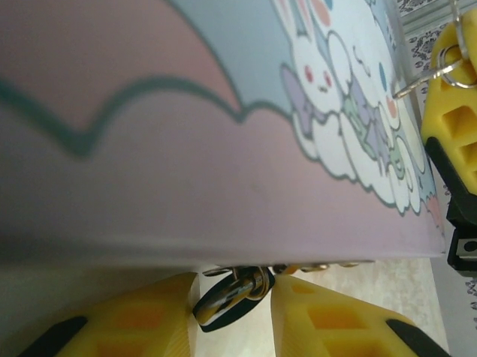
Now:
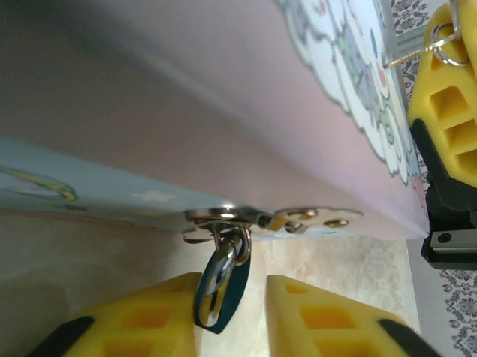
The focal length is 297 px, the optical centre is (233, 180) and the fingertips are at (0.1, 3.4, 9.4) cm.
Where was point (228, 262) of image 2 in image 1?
[245, 287]
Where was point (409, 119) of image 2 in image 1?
[422, 137]
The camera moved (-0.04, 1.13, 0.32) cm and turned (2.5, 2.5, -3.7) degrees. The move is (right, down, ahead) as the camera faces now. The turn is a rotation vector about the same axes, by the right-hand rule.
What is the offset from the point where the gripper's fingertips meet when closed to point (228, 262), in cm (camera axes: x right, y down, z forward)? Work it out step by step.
Match in image 1: (245, 287)
Lens distortion: small
Without the rotation = (245, 287) rotated by (-2.5, -2.5, 3.7) degrees = (225, 302)
Disparity in y = 302 - 262 = 40 px
Pixels from centre = 302 - 180 = 122 px
Depth = (focal length * move down - pixels from centre * move ahead) / disparity = (297 * 1.13 - 122 * 0.32) / 40 = (335.61 - 39.04) / 40 = 296.57 / 40 = 7.4 cm
Right of the camera = (x - centre x) * depth / focal length = (228 - 233) * 7.4 / 297 = -0.1 cm
Down from the camera = (y - centre y) * depth / focal length = (262 - 180) * 7.4 / 297 = 2.0 cm
From the fingertips = (right, down, depth) - fingertips = (-0.1, 2.0, 7.4) - (0.1, 3.4, 9.4) = (-0.2, -1.4, -2.0) cm
If I closed now, would that point be between the fingertips? no
